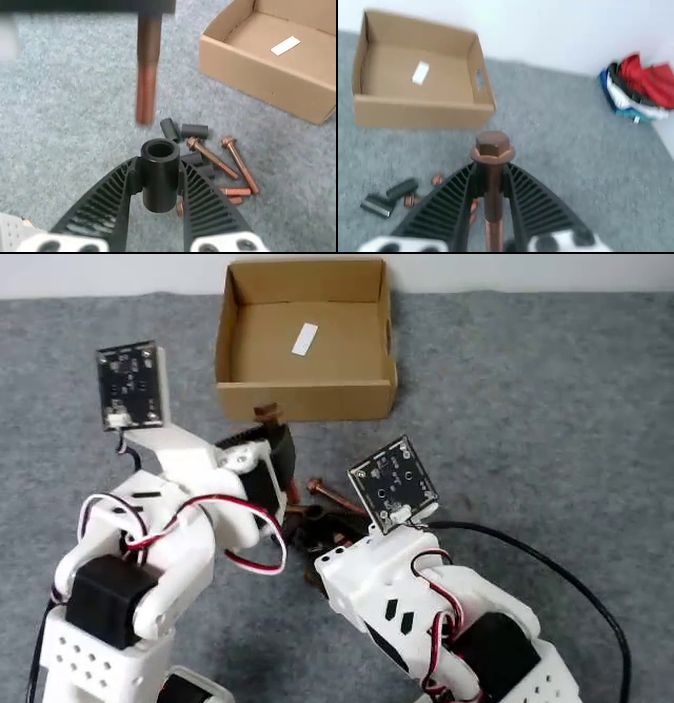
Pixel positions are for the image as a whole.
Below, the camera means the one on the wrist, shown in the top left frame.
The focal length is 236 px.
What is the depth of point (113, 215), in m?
0.09
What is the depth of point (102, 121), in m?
0.35
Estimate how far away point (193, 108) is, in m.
0.34
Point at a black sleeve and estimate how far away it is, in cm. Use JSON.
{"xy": [158, 174], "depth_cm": 11.9}
